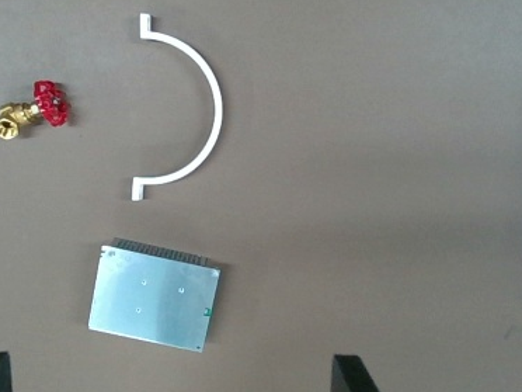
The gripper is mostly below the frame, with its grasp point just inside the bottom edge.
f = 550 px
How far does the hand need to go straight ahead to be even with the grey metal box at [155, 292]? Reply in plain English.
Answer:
Along the gripper's pointing direction, the grey metal box lies ahead of the fingertips by 0.422 meters.
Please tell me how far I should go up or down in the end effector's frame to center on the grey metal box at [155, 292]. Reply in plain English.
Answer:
In the gripper's frame, the vertical correction needed to align with the grey metal box at [155, 292] is 0.099 meters down.
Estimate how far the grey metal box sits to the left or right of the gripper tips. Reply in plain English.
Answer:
The left/right gap between the gripper fingers and the grey metal box measures 0.045 meters left.
